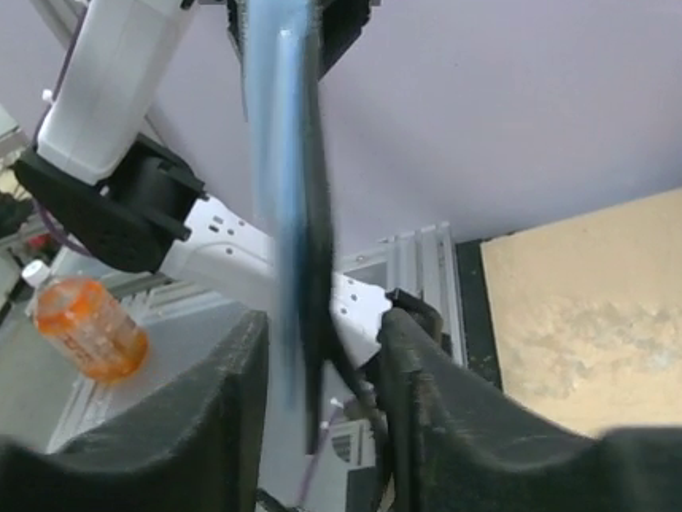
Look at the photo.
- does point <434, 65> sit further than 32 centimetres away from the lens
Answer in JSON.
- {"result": true}
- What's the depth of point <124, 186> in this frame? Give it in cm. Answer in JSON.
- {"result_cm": 48.3}
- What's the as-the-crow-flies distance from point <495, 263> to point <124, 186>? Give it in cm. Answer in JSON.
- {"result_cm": 46.7}
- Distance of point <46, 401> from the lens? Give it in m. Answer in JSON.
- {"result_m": 2.352}
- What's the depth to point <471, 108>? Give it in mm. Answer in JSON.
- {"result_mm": 733}
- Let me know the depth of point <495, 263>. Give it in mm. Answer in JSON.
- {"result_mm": 775}
